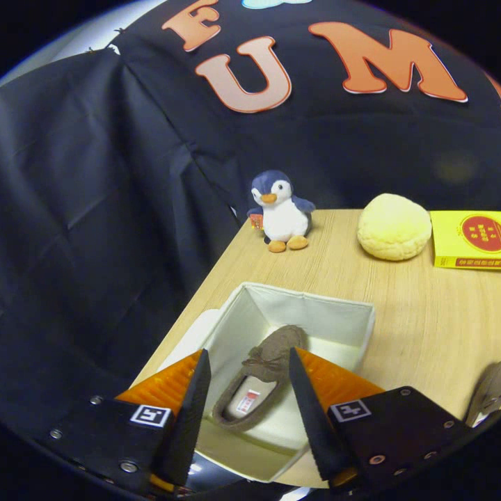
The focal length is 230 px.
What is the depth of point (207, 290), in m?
0.579
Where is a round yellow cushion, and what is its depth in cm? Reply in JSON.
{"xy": [393, 226], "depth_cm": 37.1}
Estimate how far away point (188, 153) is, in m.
0.773
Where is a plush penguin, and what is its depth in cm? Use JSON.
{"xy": [280, 211], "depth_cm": 53.0}
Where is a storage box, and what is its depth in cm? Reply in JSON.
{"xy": [335, 320], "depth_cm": 27.6}
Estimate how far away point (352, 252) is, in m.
0.494
